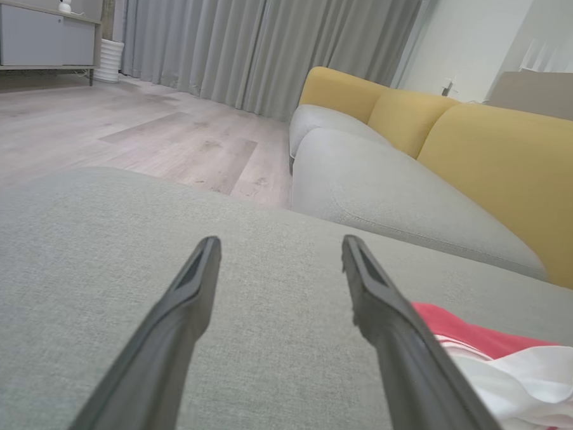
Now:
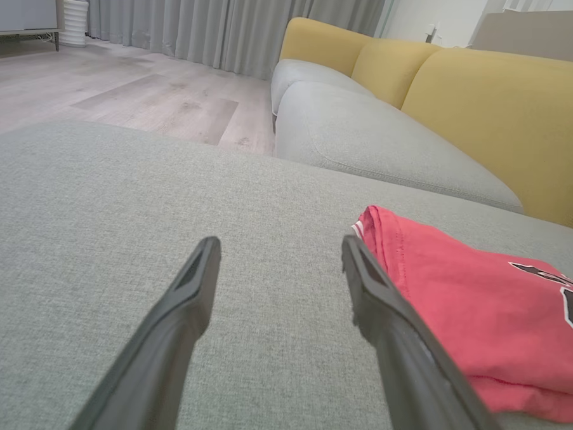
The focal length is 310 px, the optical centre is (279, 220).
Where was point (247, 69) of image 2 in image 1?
[267, 111]
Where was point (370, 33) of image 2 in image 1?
[388, 82]
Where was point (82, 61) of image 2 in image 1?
[113, 97]
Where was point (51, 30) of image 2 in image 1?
[87, 67]
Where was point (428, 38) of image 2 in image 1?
[444, 91]
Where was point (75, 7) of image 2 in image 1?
[112, 47]
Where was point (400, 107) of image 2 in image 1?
[416, 156]
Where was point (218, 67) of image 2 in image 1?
[240, 108]
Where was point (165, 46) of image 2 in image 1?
[191, 86]
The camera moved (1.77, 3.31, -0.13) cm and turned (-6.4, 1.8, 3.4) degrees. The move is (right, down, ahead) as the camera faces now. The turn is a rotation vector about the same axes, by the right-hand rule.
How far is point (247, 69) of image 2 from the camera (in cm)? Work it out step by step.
Match in image 1: (267, 111)
Lens distortion: small
With the camera's turn undone = (267, 111) rotated by (6.4, -1.8, -3.4) degrees = (249, 71)
Disparity in x = 249 − 247 = 2 px, too small to triangulate
Depth by eye ≈ 345.1 cm
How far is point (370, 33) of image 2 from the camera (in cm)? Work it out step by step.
Match in image 1: (388, 82)
Lens distortion: small
With the camera's turn undone = (388, 82) rotated by (6.4, -1.8, -3.4) degrees = (374, 33)
Disparity in x = 374 − 370 = 4 px, too small to triangulate
Depth by eye ≈ 328.4 cm
